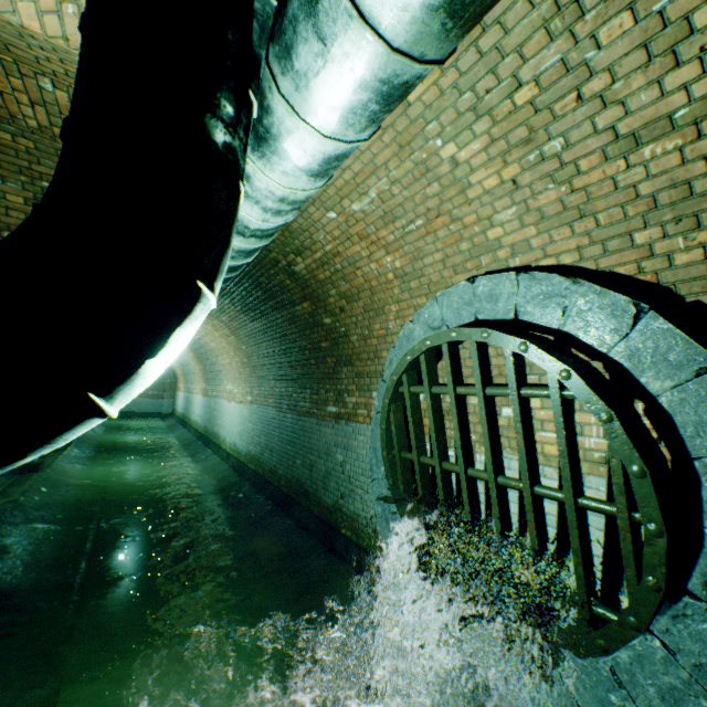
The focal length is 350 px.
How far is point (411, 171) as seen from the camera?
2969 millimetres

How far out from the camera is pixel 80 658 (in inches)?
135

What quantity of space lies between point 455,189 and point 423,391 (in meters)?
1.80

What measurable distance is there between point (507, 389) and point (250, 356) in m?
8.17

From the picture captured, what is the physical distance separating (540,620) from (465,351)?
2235mm

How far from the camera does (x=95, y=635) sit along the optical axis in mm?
3760

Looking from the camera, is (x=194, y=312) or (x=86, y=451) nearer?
(x=194, y=312)

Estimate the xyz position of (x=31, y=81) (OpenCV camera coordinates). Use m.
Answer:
(-2.40, -2.03, 2.64)

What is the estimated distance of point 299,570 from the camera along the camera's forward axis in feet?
16.3

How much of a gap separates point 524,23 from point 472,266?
5.46 feet

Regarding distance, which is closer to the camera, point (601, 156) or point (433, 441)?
point (601, 156)

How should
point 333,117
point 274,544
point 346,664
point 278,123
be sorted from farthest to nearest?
point 274,544 > point 346,664 > point 278,123 > point 333,117

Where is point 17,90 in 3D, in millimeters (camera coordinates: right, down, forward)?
(-2598, -2035, 2730)

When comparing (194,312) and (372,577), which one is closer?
(194,312)

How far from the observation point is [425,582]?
342cm

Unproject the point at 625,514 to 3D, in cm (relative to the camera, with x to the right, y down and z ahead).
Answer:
(160, 94, 207)

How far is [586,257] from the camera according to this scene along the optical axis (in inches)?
98.3

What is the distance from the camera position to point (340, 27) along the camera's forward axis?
3.89 ft

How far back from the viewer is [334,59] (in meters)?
1.28

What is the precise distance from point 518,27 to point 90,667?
598 cm

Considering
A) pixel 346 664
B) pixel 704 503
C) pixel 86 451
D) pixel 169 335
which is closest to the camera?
pixel 169 335

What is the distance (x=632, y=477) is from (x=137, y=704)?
4.21 meters

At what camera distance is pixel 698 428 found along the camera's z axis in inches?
75.7
